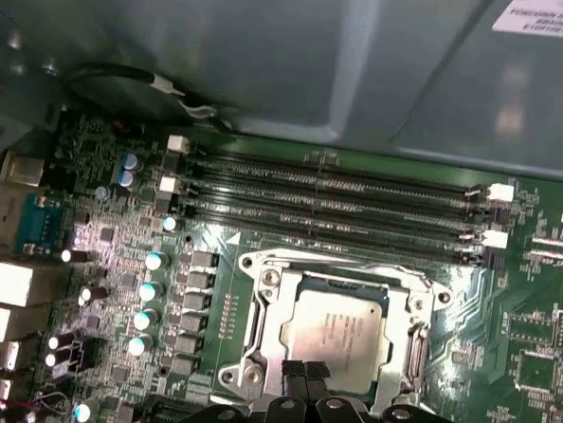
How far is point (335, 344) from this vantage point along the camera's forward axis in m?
0.17

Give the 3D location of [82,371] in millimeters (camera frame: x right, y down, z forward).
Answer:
(-97, 78, 178)

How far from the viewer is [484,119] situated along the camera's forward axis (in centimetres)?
13.1

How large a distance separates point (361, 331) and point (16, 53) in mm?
175

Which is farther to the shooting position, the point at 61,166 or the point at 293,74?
the point at 61,166

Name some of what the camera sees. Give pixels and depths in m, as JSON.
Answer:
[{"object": "seated cpu", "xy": [337, 332], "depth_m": 0.170}]

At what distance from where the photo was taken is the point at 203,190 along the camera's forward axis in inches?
7.35

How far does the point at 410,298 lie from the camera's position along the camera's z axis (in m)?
0.17

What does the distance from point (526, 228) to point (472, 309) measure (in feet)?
0.15

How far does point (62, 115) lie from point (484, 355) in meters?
0.24

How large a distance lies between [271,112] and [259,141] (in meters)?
0.02

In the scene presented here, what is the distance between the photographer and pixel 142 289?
0.18 m

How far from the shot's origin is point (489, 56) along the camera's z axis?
0.309ft

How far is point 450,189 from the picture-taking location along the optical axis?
0.584 ft

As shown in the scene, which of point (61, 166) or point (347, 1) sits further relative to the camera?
point (61, 166)

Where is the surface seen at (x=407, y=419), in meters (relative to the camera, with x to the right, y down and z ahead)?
(0.033, 0.055, 0.098)

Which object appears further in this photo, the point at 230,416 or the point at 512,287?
the point at 512,287

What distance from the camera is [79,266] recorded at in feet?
0.63
